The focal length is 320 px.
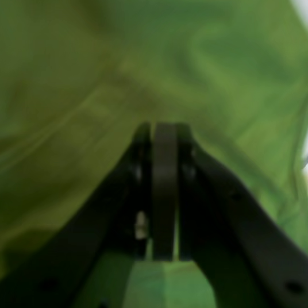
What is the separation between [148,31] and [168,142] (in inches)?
4.40

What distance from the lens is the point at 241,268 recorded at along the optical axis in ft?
0.214

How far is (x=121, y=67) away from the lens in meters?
0.183

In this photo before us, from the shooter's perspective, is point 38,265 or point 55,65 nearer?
point 38,265

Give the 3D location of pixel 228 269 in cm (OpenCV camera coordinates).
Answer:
(1.8, 2.8, 7.4)

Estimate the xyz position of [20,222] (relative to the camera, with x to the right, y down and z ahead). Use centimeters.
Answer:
(-6.8, 3.5, 16.3)

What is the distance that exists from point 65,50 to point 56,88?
0.072ft

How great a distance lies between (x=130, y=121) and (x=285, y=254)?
13.1 centimetres

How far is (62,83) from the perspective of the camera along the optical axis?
0.176 meters

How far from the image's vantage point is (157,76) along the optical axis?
18.7 cm

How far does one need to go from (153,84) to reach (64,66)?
0.049 meters

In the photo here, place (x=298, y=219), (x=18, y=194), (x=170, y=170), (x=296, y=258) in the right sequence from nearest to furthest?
(x=296, y=258)
(x=170, y=170)
(x=18, y=194)
(x=298, y=219)

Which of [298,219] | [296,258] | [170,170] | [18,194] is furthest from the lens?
[298,219]

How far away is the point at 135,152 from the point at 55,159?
0.086 meters

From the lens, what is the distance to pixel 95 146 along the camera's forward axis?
0.175 m

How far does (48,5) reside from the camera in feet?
0.588

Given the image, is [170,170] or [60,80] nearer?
[170,170]

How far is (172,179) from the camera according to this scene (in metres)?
0.093

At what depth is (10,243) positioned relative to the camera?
16.1 cm

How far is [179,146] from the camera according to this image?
0.102 m

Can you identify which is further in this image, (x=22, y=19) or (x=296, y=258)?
(x=22, y=19)

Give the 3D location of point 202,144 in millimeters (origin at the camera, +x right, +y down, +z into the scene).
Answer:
(30, -5, 188)

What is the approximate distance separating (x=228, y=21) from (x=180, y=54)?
1.58 inches
